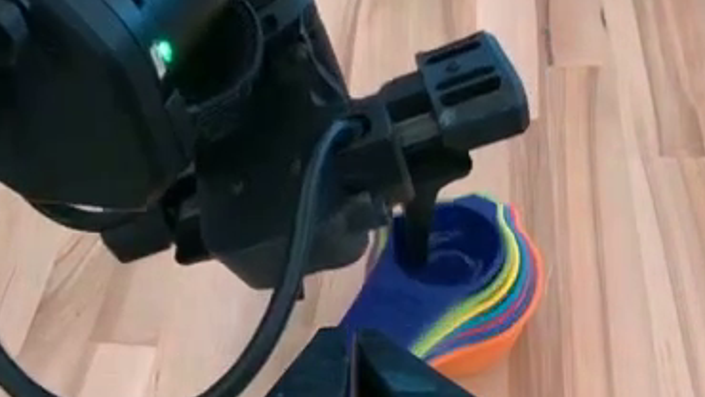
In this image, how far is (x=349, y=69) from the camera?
485 millimetres

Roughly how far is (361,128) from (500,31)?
1.104 ft

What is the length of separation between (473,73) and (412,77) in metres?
0.026

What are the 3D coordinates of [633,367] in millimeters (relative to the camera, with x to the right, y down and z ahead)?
(146, 88, 331)

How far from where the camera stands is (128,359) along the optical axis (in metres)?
0.358

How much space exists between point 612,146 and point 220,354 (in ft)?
0.923

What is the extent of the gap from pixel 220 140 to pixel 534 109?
0.289 meters

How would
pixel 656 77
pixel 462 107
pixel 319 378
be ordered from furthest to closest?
pixel 656 77 → pixel 462 107 → pixel 319 378

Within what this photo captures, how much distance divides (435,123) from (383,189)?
59 millimetres

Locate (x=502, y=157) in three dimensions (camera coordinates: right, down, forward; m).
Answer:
(0.097, -0.026, 0.420)

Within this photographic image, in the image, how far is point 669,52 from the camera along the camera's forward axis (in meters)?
0.462

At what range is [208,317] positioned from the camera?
370 mm

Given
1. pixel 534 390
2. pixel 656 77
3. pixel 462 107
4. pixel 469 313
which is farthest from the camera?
pixel 656 77

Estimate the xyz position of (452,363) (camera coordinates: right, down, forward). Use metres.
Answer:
(0.048, 0.080, 0.302)

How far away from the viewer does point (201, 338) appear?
36.2 centimetres

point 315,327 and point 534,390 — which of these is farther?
point 315,327

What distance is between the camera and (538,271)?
31.1 centimetres

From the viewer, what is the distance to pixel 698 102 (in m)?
0.433

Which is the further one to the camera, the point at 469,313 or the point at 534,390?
the point at 534,390

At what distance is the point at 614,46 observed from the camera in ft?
1.543

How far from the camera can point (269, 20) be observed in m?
0.208

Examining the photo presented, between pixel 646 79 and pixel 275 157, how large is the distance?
1.119 feet

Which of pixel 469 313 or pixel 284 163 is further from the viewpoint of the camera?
pixel 469 313
